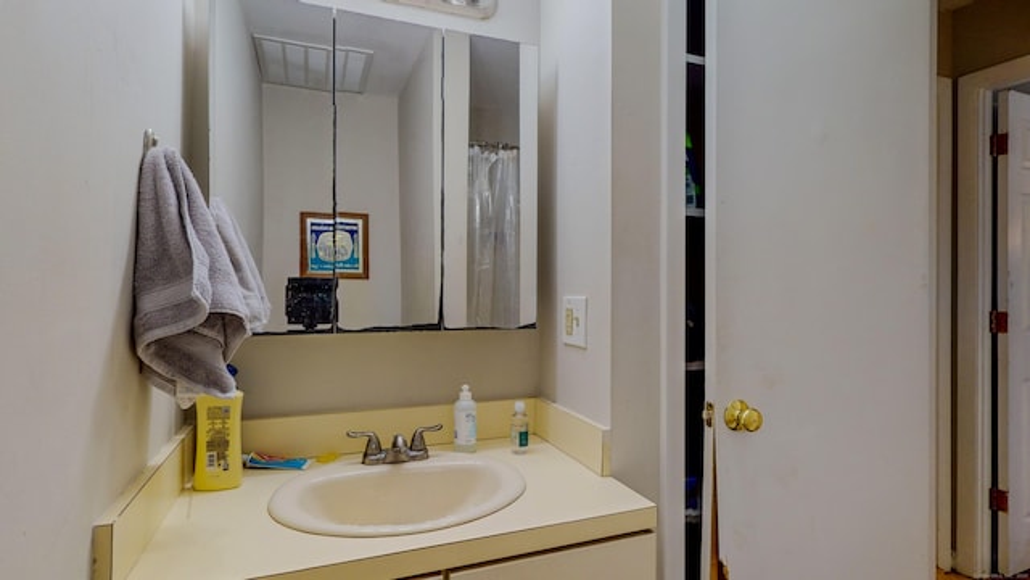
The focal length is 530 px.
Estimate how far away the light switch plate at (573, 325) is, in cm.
132.3
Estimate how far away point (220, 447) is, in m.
1.107
